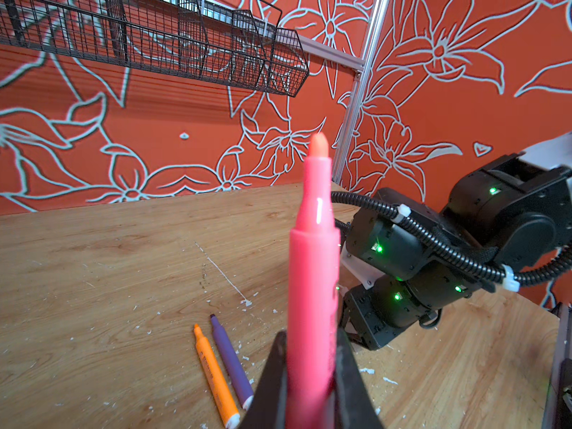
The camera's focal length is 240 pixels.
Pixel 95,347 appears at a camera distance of 297 mm.
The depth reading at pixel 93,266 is 395 mm.
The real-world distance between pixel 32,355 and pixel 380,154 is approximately 890 mm.
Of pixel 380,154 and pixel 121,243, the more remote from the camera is pixel 380,154.
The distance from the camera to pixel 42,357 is 281 mm.
